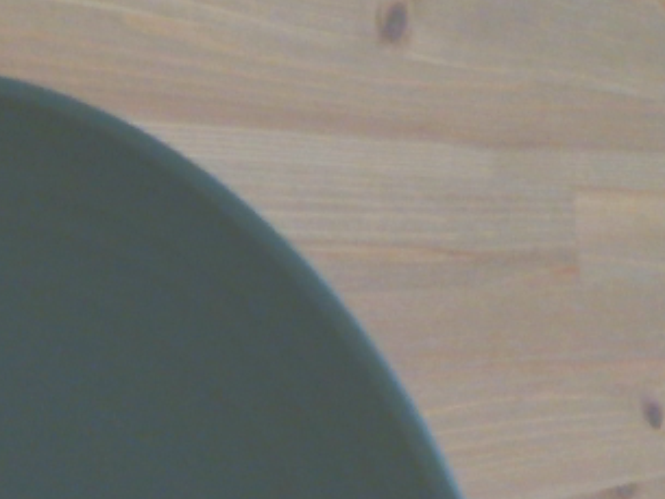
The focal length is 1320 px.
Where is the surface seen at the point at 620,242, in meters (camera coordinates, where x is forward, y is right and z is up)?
(0.634, 0.135, 0.003)

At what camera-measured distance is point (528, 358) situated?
0.571 m

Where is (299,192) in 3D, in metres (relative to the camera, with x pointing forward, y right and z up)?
(0.476, -0.012, 0.021)

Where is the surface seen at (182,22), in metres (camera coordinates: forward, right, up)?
(0.441, -0.051, 0.077)

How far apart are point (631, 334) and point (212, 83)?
0.276m

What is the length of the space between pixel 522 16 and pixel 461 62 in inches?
2.10

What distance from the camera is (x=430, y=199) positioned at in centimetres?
53.2

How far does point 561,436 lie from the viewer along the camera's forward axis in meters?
0.584

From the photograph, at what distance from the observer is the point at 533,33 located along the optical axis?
595 mm

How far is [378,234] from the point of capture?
1.662 ft

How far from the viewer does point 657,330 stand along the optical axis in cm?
65.0

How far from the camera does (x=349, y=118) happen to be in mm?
500

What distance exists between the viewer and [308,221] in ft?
1.571

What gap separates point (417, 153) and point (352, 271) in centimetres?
6.4

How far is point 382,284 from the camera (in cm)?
50.6
